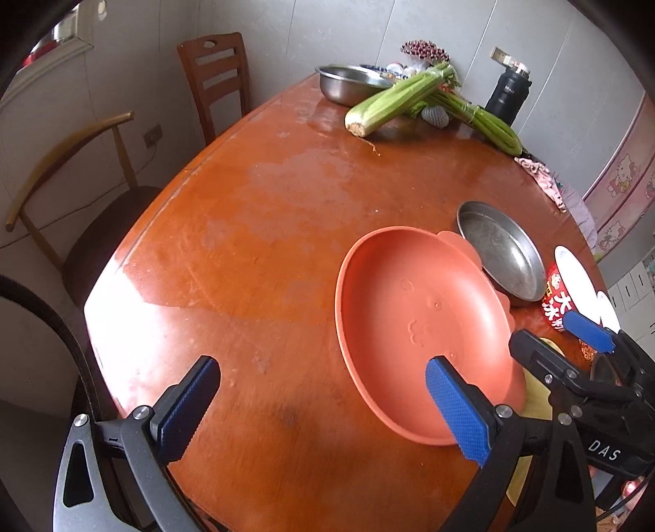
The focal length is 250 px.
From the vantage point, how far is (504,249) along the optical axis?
24.6 cm

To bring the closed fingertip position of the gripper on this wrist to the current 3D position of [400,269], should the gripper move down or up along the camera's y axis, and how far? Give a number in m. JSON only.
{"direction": "up", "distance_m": 0.048}

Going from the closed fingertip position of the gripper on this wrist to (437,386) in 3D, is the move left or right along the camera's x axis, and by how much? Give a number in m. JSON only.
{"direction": "right", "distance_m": 0.050}

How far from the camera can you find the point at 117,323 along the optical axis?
0.137m

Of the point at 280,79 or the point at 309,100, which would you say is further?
the point at 280,79

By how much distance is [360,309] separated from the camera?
162 mm

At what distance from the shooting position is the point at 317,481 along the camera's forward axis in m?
0.113

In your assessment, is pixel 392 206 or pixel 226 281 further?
pixel 392 206

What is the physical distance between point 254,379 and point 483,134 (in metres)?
0.699

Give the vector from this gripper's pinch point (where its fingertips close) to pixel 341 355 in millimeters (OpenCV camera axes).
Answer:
(11, 10, 26)

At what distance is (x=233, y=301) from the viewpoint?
163 millimetres

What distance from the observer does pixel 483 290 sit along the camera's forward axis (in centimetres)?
17.3

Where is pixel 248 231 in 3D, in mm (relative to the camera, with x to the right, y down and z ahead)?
(-63, -45, 197)

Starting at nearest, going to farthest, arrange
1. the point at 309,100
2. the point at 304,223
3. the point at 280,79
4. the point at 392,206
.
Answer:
the point at 304,223
the point at 392,206
the point at 309,100
the point at 280,79

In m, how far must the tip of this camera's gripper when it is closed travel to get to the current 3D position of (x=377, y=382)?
0.038

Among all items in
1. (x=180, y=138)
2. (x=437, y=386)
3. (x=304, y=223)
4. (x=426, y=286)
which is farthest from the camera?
(x=180, y=138)

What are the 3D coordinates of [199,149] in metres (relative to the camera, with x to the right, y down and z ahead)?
(-0.694, -0.754, 1.114)

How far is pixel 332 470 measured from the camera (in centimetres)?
11.8

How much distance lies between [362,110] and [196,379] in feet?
1.215

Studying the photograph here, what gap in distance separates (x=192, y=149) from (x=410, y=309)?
1383 mm

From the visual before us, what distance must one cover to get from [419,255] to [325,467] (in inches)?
6.54

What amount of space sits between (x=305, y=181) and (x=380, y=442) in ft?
0.781

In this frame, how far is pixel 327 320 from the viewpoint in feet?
0.550

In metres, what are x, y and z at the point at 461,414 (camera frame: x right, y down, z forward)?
(0.050, 0.047, 0.074)

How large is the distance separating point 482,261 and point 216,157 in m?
0.319

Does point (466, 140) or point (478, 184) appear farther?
point (466, 140)

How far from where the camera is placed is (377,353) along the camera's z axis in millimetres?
153
